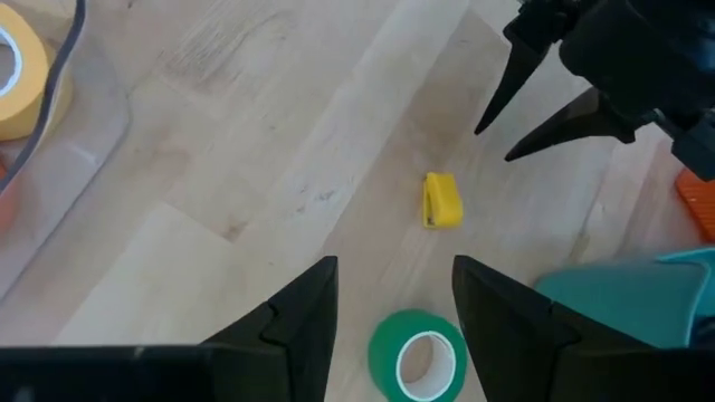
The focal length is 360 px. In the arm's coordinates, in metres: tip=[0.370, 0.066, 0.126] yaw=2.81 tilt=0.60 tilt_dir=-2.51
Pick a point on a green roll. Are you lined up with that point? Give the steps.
Green roll: at (387, 348)
Going straight down, the gripper lands at: (302, 260)
Error right in the picture: about 0.051 m
Error up in the picture: about -0.055 m
Picture right, in the arm's axes = (cos(yaw), sin(yaw)) = (cos(2.81), sin(2.81)) = (-0.946, 0.326)
Picture up, in the arm's axes = (-sin(yaw), cos(yaw)) = (-0.326, -0.946)
Move = error right * picture right + error up * picture up = 0.051 * (-0.946, 0.326) + (-0.055) * (-0.326, -0.946) = (-0.030, 0.069) m
New position = tip + move = (0.370, 0.066) + (-0.030, 0.069) = (0.340, 0.135) m
Distance to move = sqrt((-0.030)^2 + 0.069^2) = 0.075 m
Lined up (within 0.02 m)? 0.075 >= 0.02, so no
